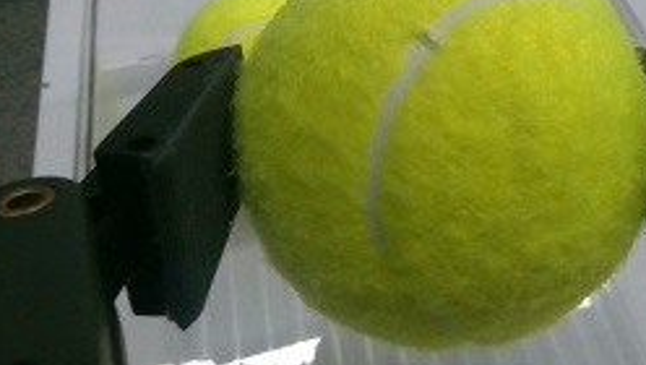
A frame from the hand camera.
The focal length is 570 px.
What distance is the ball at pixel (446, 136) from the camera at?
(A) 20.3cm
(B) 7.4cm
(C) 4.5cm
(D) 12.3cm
(B) 7.4cm
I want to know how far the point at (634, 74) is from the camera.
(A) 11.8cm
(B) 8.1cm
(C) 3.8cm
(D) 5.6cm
(B) 8.1cm
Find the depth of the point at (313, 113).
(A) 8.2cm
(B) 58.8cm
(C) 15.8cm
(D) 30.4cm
(A) 8.2cm
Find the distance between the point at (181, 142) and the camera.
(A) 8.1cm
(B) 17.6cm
(A) 8.1cm
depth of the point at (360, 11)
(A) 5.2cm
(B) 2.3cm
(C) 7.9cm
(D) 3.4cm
(C) 7.9cm
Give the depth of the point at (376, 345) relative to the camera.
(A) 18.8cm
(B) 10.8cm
(A) 18.8cm
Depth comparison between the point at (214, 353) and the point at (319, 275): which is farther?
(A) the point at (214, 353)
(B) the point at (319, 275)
(A) the point at (214, 353)
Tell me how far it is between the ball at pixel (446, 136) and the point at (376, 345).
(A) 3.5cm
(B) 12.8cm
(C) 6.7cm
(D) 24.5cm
(B) 12.8cm
